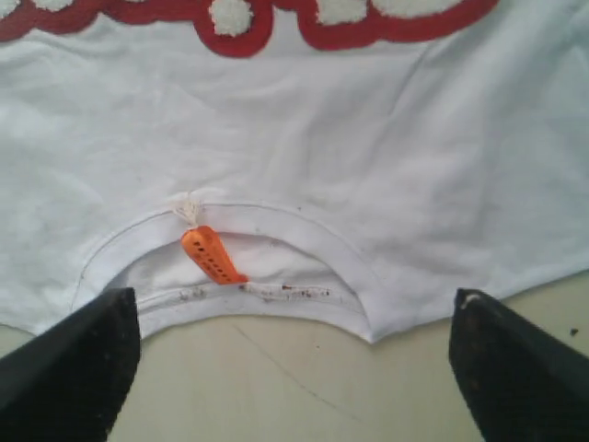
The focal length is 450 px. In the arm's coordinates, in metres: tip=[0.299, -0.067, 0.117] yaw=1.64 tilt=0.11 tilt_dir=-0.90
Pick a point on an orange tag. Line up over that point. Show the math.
Orange tag: at (203, 246)
Going straight down, the gripper lands at: (318, 158)
Error right in the picture: about -0.061 m
Error up in the picture: about -0.046 m
Picture right, in the arm's axes = (cos(yaw), sin(yaw)) = (cos(1.64), sin(1.64)) = (-0.069, 0.998)
Picture up, in the arm's axes = (-sin(yaw), cos(yaw)) = (-0.998, -0.069)
Move = error right * picture right + error up * picture up = -0.061 * (-0.069, 0.998) + (-0.046) * (-0.998, -0.069) = (0.050, -0.058) m
New position = tip + move = (0.299, -0.067) + (0.050, -0.058) = (0.349, -0.125) m
Length of the move = sqrt(0.050^2 + (-0.058)^2) = 0.077 m
Lined up before the move (within 0.02 m)? 0.077 >= 0.02, so no
